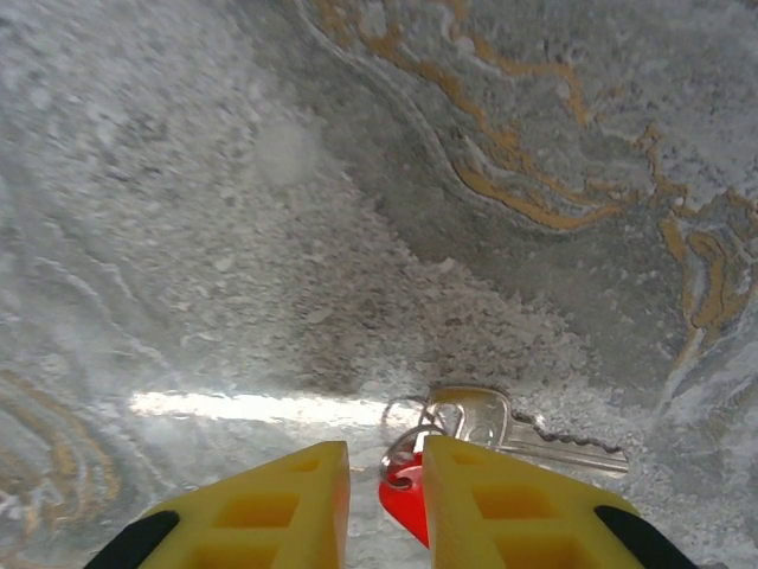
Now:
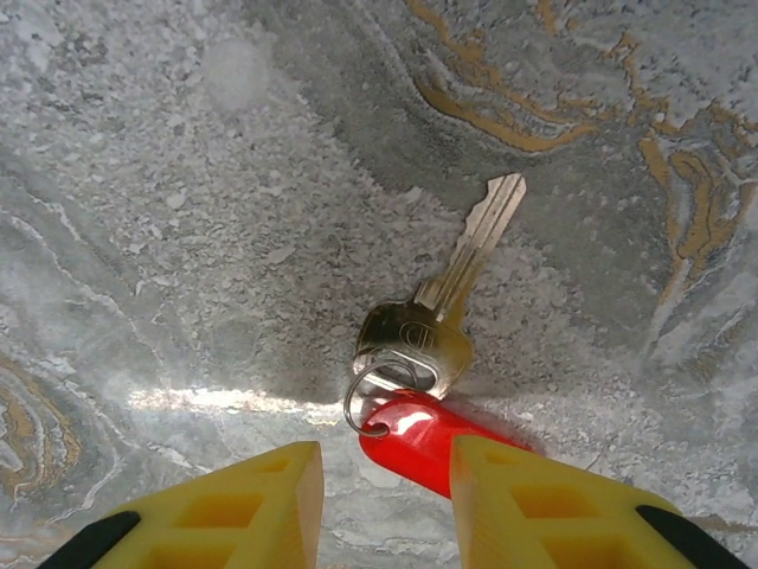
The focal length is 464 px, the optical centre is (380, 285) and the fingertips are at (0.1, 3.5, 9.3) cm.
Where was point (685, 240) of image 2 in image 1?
[699, 311]
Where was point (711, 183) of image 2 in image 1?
[725, 260]
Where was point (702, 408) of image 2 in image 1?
[711, 464]
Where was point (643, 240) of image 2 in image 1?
[660, 310]
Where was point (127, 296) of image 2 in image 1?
[172, 349]
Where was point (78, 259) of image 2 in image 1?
[129, 314]
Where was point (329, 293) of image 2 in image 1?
[363, 351]
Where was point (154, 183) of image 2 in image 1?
[204, 248]
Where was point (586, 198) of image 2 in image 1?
[608, 272]
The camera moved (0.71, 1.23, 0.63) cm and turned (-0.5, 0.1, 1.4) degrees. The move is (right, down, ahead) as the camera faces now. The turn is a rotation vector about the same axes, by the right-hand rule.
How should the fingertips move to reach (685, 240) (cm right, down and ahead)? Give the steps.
In image 1: (699, 311)
Lens distortion: small
Without the rotation = (699, 311) rotated by (0.5, -0.1, -1.4) degrees = (698, 299)
Disparity in y = 299 − 240 = 59 px
Pixels from centre = 299 − 285 = 14 px
Depth = (focal length × move down − pixels from centre × move ahead) ÷ disparity = (464 × 1.23 − 14 × 0.63) ÷ 59 = (570.72 − 8.82) ÷ 59 = 561.9 ÷ 59 = 9.5 cm
Right of the camera = (x − centre x) × depth ÷ focal length = (685 − 380) × 9.5 ÷ 464 = 6.2 cm
Down from the camera = (y − centre y) × depth ÷ focal length = (240 − 285) × 9.5 ÷ 464 = -0.9 cm
From the fingertips = (right, down, depth) − fingertips = (6.2, -0.9, 9.5) − (0.1, 3.5, 9.3) = (6.1, -4.4, 0.2) cm
Between the fingers? no
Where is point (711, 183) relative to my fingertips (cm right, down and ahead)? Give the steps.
In image 1: (725, 260)
Lens distortion: small
Without the rotation = (725, 260) rotated by (0.5, -0.1, -1.4) degrees = (723, 248)
Disparity in y = 248 − 183 = 65 px
Pixels from centre = 248 − 285 = -37 px
Depth = (focal length × move down − pixels from centre × move ahead) ÷ disparity = (464 × 1.23 − (-37) × 0.63) ÷ 65 = (570.72 − (-23.31)) ÷ 65 = 594.03 ÷ 65 = 9.1 cm
Right of the camera = (x − centre x) × depth ÷ focal length = (711 − 380) × 9.1 ÷ 464 = 6.5 cm
Down from the camera = (y − centre y) × depth ÷ focal length = (183 − 285) × 9.1 ÷ 464 = -2.0 cm
From the fingertips = (right, down, depth) − fingertips = (6.5, -2.0, 9.1) − (0.1, 3.5, 9.3) = (6.4, -5.5, -0.2) cm
Between the fingers? no
